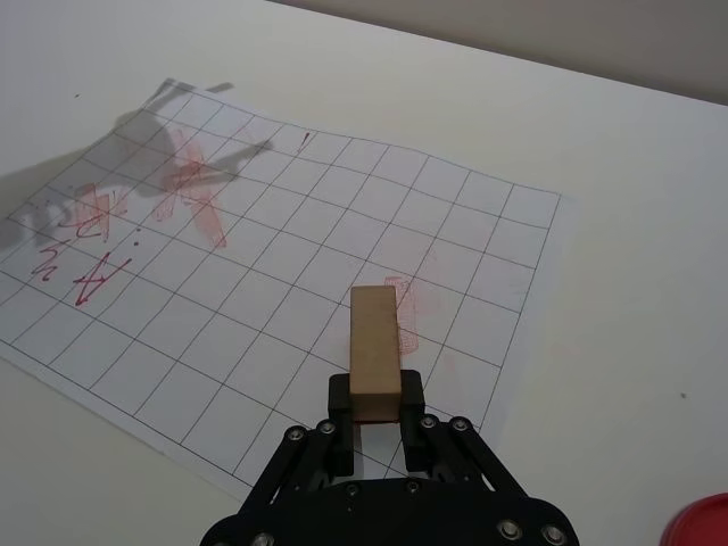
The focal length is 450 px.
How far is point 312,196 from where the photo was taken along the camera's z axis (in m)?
0.25

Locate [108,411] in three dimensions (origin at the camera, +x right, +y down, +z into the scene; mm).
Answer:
(-115, 62, 198)

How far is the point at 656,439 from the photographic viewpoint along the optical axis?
17.3 centimetres

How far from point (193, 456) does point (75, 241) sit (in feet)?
0.47

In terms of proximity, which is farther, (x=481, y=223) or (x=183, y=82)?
(x=183, y=82)

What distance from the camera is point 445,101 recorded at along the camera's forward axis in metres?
0.28

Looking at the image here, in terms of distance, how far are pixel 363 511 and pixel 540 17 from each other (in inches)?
13.44

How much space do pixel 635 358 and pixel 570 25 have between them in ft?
0.80

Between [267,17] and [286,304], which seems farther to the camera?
[267,17]

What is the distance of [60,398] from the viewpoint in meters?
0.20

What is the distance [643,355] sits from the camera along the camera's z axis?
0.19m

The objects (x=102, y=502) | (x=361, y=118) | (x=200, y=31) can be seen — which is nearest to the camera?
(x=102, y=502)

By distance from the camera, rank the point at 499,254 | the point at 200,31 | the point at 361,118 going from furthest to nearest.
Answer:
the point at 200,31 → the point at 361,118 → the point at 499,254

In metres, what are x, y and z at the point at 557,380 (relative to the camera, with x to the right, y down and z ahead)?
(0.081, 0.046, 0.189)

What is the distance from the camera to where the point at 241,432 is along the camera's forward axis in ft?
0.63

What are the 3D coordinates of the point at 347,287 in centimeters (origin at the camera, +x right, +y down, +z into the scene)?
(-0.9, 0.7, 21.9)

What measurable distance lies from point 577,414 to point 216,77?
11.73 inches

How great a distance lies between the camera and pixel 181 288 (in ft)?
0.74

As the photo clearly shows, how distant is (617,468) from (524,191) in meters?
0.14

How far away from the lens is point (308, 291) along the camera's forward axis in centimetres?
22.0

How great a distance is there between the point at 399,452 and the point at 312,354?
0.06 metres

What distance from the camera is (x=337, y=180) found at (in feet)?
0.82

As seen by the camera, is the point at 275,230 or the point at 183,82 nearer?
the point at 275,230
